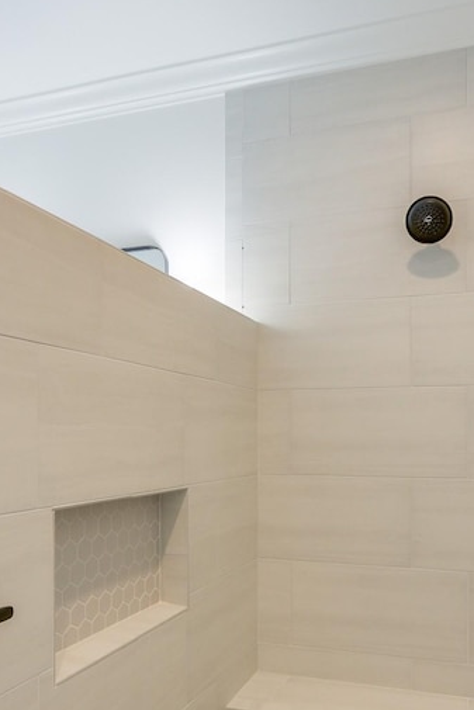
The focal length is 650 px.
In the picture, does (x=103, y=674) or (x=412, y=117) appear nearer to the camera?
(x=103, y=674)

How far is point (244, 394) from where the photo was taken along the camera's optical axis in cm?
203

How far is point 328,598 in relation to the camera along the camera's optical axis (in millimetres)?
1971

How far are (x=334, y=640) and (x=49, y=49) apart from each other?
2056 mm

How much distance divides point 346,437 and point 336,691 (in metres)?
0.79

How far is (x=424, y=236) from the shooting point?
1.95m

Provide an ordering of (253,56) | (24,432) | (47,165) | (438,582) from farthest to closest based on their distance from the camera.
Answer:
(47,165) > (253,56) > (438,582) > (24,432)

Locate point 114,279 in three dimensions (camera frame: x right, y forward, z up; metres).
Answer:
(-0.24, 1.34, 0.14)

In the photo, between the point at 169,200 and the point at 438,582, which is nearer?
the point at 438,582

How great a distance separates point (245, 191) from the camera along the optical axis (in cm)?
227

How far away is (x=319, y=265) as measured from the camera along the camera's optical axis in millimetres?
2130

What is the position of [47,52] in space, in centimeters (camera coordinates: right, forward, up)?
(-59, 222, 92)

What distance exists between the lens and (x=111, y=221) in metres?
2.51

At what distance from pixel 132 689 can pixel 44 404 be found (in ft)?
2.13

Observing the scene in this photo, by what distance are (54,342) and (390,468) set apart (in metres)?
1.19

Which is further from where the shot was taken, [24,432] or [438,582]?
[438,582]

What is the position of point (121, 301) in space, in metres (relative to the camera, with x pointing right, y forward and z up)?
(-0.23, 1.36, 0.10)

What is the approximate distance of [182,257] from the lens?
2392 millimetres

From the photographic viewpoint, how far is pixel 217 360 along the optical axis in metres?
1.83

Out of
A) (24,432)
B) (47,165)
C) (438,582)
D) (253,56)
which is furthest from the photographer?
(47,165)

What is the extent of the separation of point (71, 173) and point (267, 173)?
2.63 ft

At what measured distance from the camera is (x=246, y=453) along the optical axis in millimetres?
2027

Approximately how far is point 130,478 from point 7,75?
1632mm
